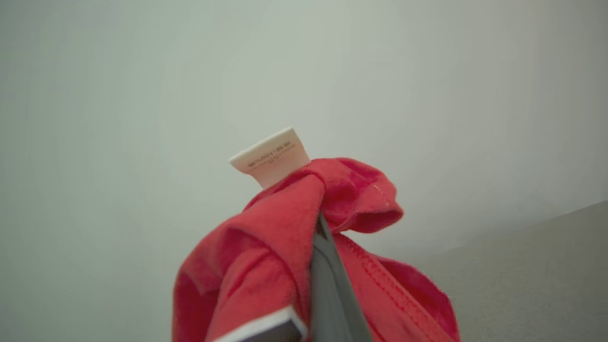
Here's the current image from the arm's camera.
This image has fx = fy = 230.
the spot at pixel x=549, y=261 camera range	38.3 centimeters
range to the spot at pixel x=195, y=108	61.8 centimeters
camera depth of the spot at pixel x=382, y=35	62.5 centimeters
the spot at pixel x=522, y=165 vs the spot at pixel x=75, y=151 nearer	The spot at pixel x=75, y=151
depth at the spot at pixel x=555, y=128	73.4 centimeters
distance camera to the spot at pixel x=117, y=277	68.3 centimeters
